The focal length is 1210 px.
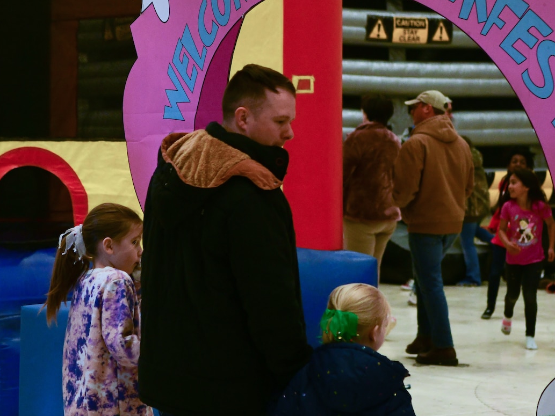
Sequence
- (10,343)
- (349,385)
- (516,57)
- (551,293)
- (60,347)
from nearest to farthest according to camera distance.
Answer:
(349,385) < (516,57) < (60,347) < (10,343) < (551,293)

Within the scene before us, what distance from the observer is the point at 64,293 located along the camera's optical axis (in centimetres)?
407

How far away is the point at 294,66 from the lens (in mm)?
7687

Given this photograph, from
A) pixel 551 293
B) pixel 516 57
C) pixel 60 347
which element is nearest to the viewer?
pixel 516 57

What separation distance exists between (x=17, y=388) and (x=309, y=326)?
1.63 metres

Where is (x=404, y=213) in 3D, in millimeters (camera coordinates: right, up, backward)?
(861, -40, -8182)

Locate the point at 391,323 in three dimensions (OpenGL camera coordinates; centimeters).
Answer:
(32, -32, -335)

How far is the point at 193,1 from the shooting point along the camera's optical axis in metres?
5.24

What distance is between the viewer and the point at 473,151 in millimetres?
11561

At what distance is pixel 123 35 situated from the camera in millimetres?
7707

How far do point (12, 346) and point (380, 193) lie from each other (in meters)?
3.01

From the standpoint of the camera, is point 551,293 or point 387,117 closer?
point 387,117

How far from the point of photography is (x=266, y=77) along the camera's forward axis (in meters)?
3.40

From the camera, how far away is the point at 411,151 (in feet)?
26.6

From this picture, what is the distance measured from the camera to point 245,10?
4.96 meters

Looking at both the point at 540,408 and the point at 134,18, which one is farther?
the point at 134,18

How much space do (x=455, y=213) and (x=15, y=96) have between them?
2.97 meters

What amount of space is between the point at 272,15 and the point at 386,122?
1.43m

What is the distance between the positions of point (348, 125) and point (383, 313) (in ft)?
32.7

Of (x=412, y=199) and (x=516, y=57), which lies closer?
(x=516, y=57)

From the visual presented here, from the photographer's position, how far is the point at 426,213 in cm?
808

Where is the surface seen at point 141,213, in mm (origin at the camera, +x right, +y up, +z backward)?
(-831, -36, -7424)

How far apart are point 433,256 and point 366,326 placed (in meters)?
4.96
